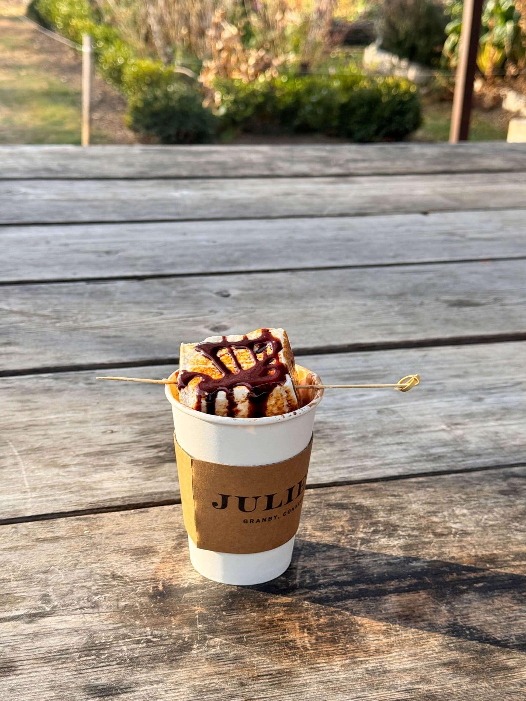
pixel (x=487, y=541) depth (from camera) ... 67.3 centimeters
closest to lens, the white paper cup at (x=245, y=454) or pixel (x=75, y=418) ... The white paper cup at (x=245, y=454)
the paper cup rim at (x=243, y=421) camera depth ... 58.0 centimeters
